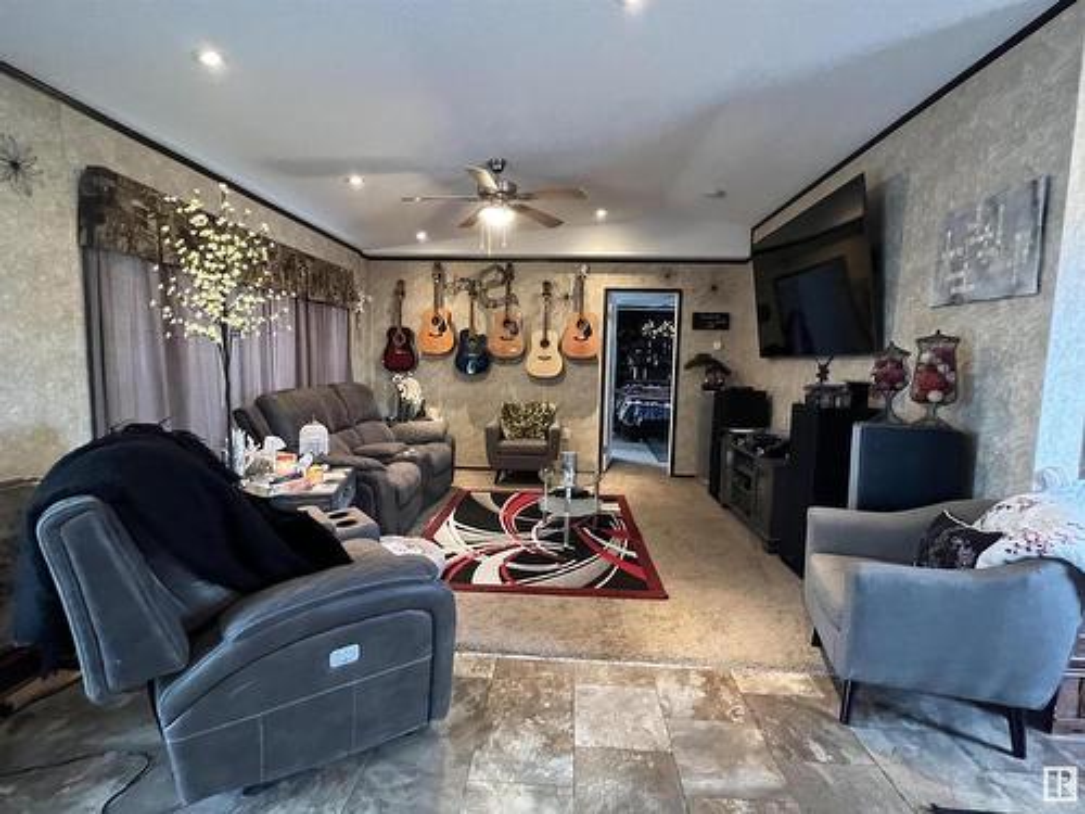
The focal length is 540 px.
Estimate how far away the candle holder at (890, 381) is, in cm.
261.0
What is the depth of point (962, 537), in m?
1.965
